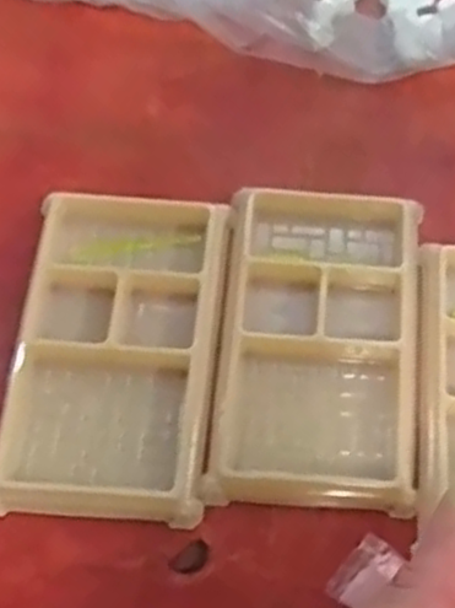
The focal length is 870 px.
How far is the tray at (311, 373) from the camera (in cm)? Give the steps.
Edge pixels: (311, 192), (311, 505)
Actual span: about 12.5 cm
Span in the image = 505 - 192 = 313 px
Depth = focal length * actual span / span in the image = 870 * 12.5 / 313 = 34.7 cm
